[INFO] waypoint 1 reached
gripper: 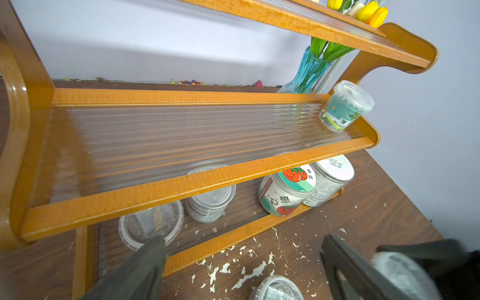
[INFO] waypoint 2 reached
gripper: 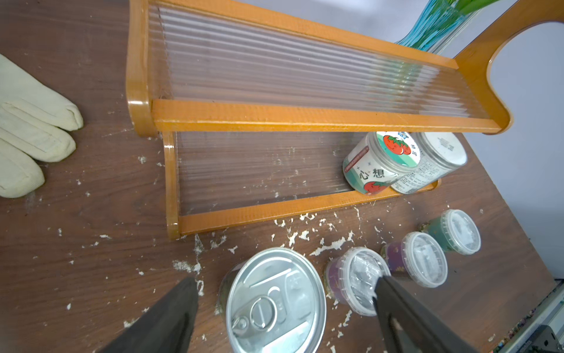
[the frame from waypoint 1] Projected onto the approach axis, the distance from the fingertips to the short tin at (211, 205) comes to 121 mm.
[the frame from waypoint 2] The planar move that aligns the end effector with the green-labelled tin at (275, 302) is 7 mm left and 54 mm down.
